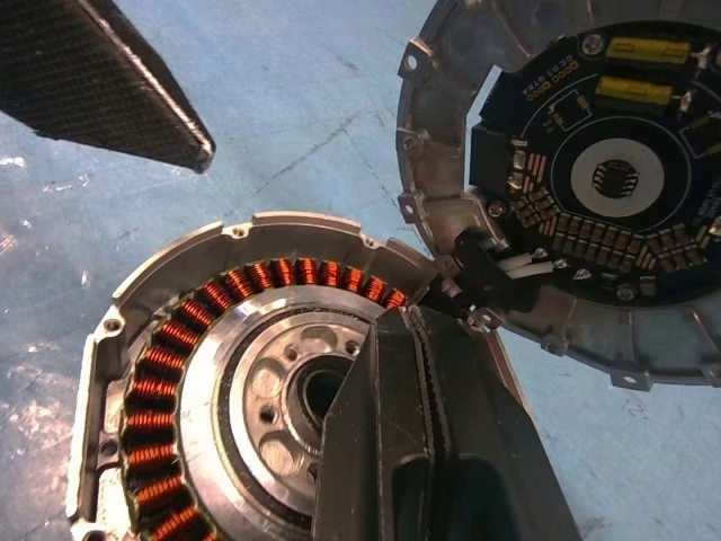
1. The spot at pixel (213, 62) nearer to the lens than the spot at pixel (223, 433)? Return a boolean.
False
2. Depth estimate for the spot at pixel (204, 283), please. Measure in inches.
4.1
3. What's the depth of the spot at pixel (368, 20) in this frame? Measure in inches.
10.8
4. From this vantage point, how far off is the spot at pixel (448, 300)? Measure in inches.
4.4
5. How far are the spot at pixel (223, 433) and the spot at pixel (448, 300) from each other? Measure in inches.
2.4
